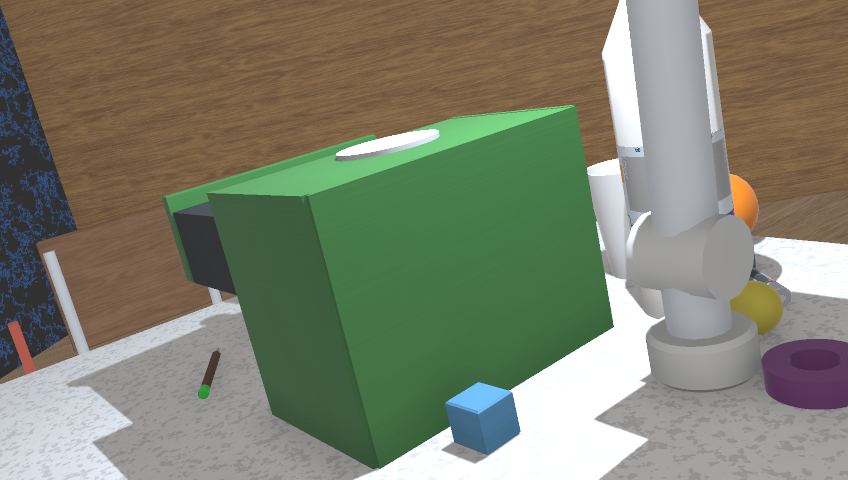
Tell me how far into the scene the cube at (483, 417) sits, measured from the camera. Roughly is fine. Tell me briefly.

Estimated at 20 inches.

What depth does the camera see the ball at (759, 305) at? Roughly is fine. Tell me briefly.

23 inches or so.

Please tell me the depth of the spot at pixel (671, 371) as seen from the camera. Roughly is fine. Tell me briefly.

Estimated at 21 inches.

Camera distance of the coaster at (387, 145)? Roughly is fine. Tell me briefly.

Maybe 24 inches.

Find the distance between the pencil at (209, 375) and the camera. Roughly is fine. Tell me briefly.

About 30 inches from the camera.

